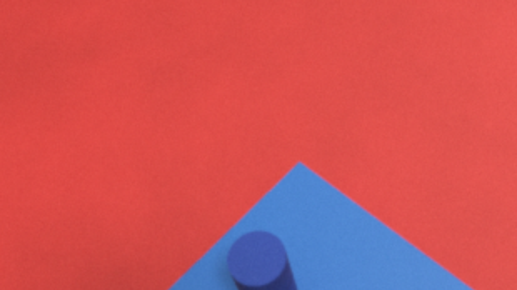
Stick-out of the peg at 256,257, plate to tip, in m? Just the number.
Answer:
0.022
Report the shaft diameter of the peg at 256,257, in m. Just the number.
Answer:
0.014
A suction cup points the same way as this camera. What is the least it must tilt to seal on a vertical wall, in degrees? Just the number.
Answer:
55
